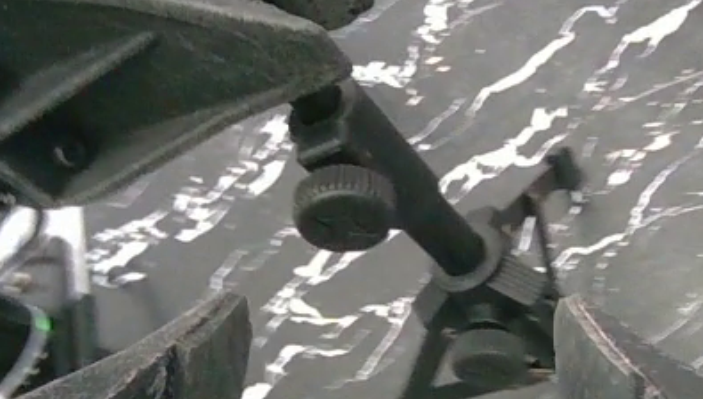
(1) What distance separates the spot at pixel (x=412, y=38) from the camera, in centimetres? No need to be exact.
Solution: 45cm
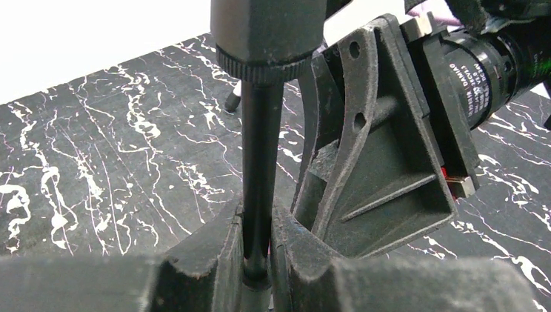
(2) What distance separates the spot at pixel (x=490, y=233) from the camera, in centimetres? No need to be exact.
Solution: 35cm
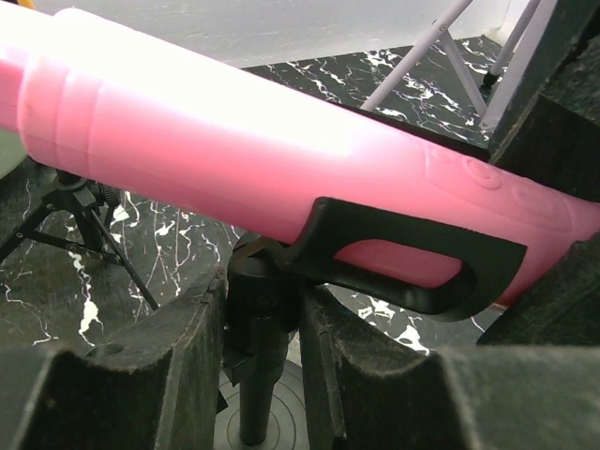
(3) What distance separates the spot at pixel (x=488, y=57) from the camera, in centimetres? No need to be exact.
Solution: 70cm
